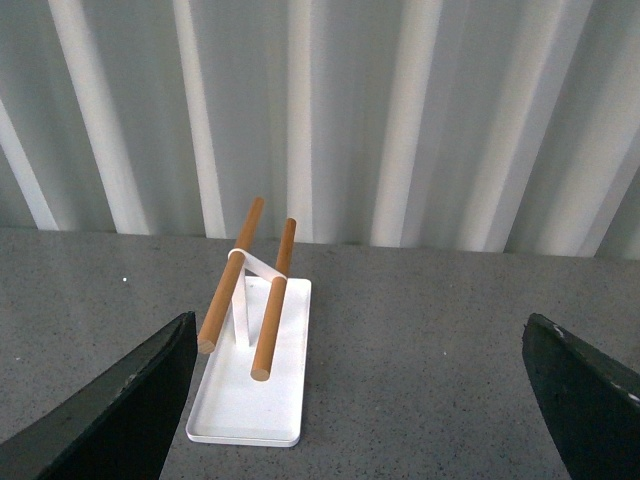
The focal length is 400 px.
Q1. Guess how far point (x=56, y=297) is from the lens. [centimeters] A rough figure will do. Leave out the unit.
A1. 54

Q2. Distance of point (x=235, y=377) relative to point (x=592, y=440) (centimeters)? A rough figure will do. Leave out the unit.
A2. 40

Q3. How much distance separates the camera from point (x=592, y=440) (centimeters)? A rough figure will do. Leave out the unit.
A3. 8

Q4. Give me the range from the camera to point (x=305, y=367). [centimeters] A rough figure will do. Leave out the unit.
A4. 46

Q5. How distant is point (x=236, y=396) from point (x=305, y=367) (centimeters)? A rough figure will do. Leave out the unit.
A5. 8

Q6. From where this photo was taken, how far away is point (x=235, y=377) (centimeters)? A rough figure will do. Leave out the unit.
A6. 44

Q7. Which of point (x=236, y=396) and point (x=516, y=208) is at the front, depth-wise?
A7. point (x=236, y=396)

